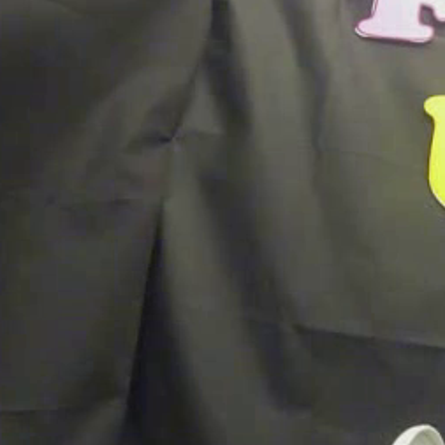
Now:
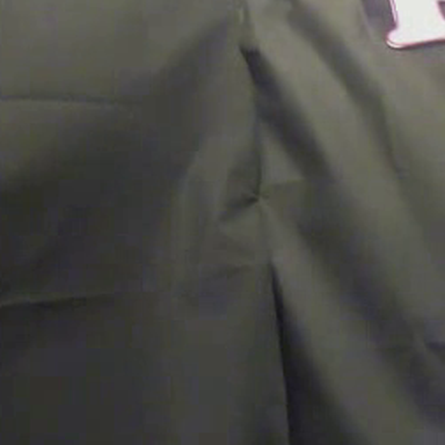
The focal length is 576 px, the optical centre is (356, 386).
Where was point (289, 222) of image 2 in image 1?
[193, 170]
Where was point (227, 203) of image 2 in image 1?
[139, 135]
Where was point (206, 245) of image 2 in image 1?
[103, 173]
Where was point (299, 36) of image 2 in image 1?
[274, 0]
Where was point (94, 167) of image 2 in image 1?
[28, 65]
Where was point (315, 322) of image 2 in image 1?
[182, 280]
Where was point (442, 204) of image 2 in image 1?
[348, 194]
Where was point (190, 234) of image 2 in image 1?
[91, 158]
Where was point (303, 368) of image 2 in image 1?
[155, 324]
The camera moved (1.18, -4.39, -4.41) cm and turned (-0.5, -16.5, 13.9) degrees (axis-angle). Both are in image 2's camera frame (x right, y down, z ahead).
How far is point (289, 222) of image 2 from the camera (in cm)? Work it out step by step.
Match in image 1: (193, 170)
Lens distortion: too large to triangulate
Depth: about 113.6 cm
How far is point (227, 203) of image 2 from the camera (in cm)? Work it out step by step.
Match in image 1: (139, 135)
Lens distortion: too large to triangulate
Depth: about 105.5 cm
